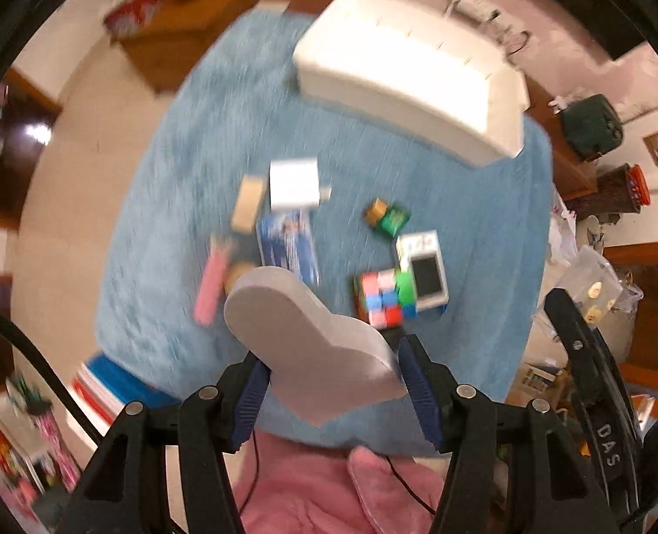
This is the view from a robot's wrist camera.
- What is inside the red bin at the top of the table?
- The bin at the top of the table is white rather than red, and it looks empty.
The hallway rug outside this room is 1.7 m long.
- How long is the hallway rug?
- The hallway rug is 1.7 m long.
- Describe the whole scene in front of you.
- I'm looking down at a table covered with a blue cloth, with a white bin at the far side and small items such as a colourful puzzle cube, a pink stick and a blue packet in the middle. A pale heart-shaped object is between my black gripper fingers. Around the table are a light floor, wooden furniture and some household clutter, and someone in pink clothing is at the near edge.
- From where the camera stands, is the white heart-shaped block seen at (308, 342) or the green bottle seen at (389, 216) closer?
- the white heart-shaped block
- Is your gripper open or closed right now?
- My gripper is open partway, with its fingers apart around the pale heart-shaped object.
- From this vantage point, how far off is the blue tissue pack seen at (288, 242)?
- 289 mm
